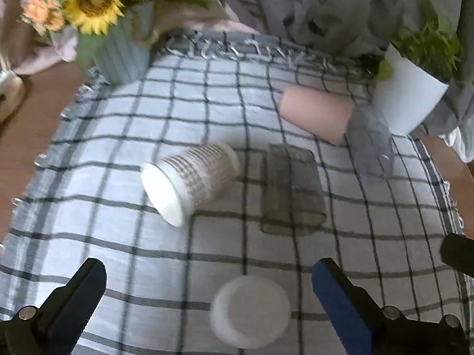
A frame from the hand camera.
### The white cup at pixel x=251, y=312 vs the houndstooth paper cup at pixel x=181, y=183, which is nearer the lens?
The white cup

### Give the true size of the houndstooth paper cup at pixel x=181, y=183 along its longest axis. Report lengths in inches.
Around 4.2 in

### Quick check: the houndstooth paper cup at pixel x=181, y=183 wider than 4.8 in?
No

